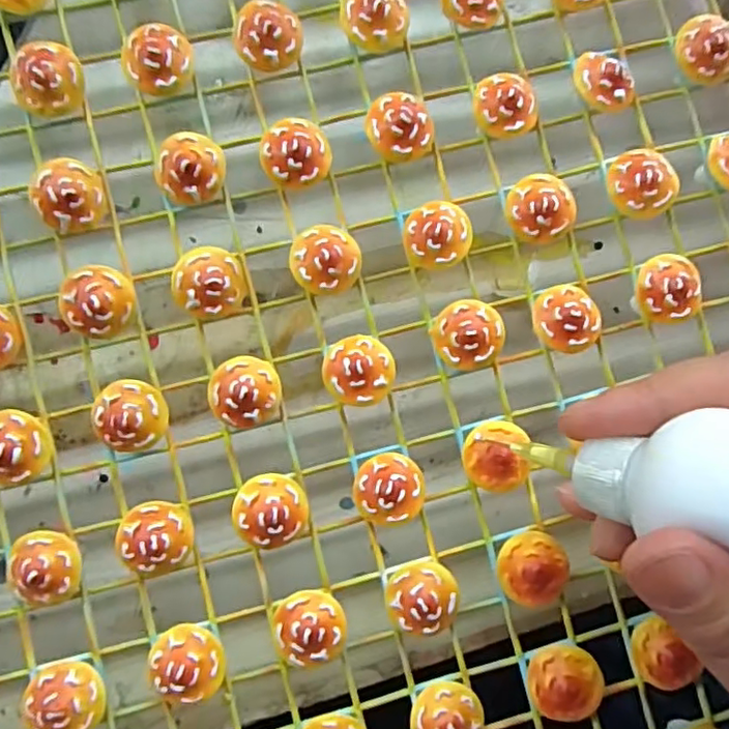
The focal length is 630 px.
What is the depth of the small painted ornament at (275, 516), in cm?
17.2
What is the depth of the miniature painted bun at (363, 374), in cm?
17.5
